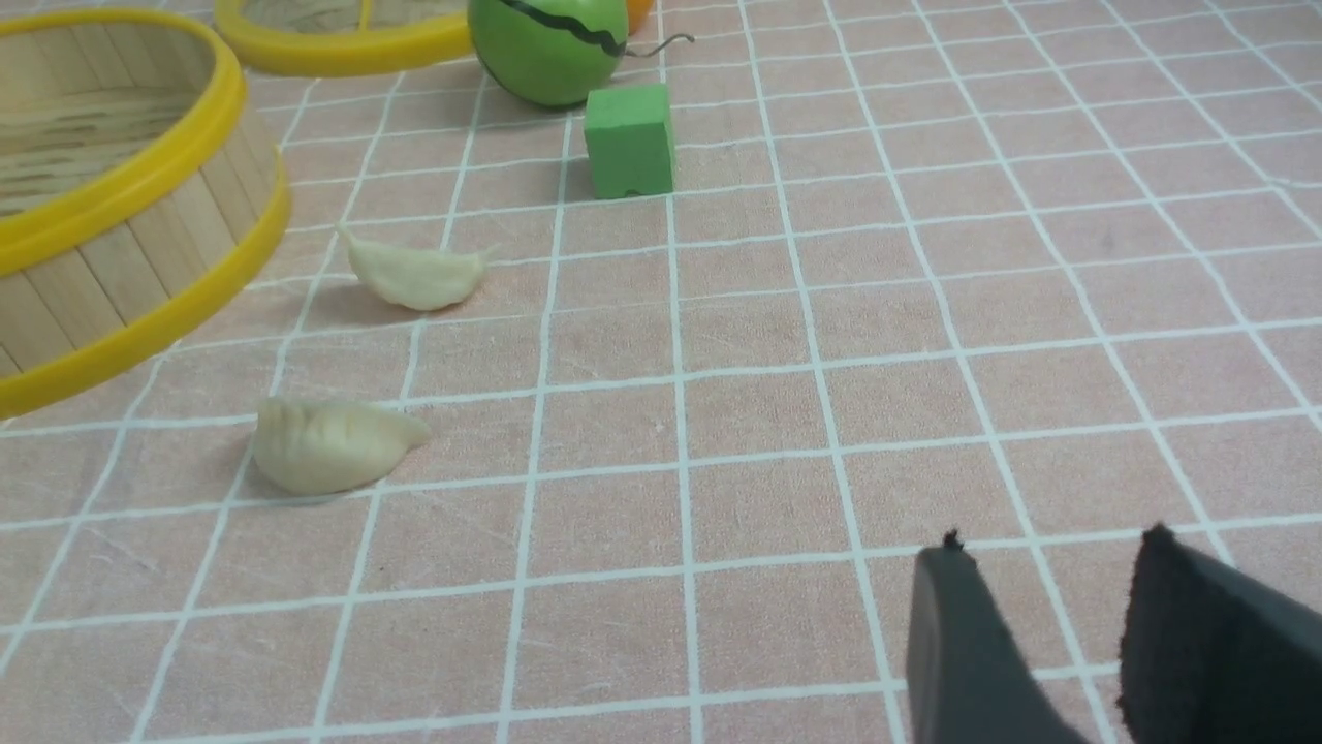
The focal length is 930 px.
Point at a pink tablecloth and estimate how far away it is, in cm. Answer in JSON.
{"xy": [930, 309], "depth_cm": 34.1}
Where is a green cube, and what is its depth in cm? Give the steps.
Location: (629, 141)
Opposite edges: (624, 87), (634, 197)
Apparent size = sqrt((634 - 624)^2 + (197 - 87)^2) = 110 px
True size: about 4.8 cm
Distance from the camera = focal length * true size / apparent size = 930 * 4.8 / 110 = 40.6 cm
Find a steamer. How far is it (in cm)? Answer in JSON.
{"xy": [103, 270], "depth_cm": 33.4}
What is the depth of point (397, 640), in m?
0.260
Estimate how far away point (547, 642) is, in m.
0.255
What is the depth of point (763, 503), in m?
0.283
